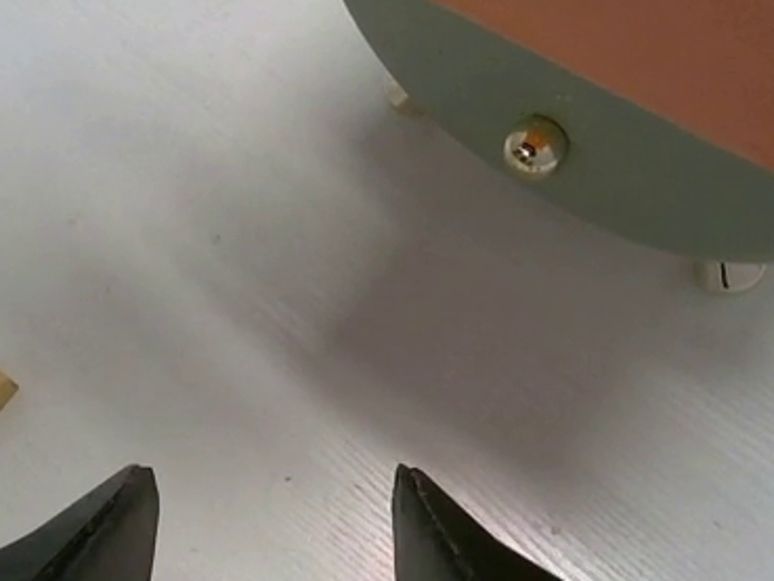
Compute the lateral displacement of the smaller knob @ (538, 147) from the center of the fingertips. (Unit: m) Reply in plain English.

Measured left/right from the fingertips, the smaller knob @ (538, 147) sits 0.085 m to the right.

Looking down the gripper's axis, how far ahead of the tips is the smaller knob @ (538, 147) (m)? Reply in plain English.

For the fingertips to be even with the smaller knob @ (538, 147), the arm must advance 0.166 m.

